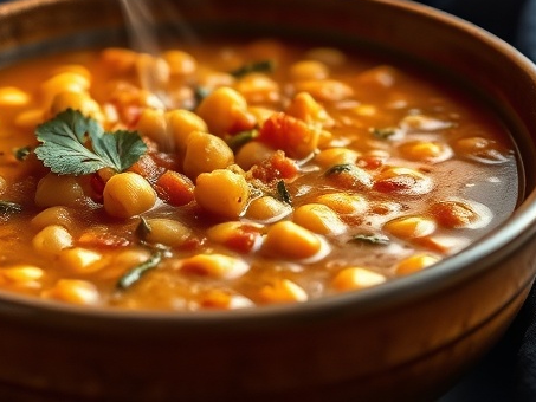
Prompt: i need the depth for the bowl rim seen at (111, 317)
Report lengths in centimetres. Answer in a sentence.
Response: The distance between the lens and the bowl rim seen at (111, 317) is 33.5 cm.

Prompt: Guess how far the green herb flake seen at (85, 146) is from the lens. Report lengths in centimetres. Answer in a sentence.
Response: The distance between the lens and the green herb flake seen at (85, 146) is 41.5 cm.

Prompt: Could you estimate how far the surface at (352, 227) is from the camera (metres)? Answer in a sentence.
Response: The camera sees the surface at (352, 227) at a depth of 0.390 m.

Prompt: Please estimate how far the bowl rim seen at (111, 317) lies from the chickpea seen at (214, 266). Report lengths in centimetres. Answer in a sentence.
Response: The real-world distance between the bowl rim seen at (111, 317) and the chickpea seen at (214, 266) is approximately 4.2 cm.

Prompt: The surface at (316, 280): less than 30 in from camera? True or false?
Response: true

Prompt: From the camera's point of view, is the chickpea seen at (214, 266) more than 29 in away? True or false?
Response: false

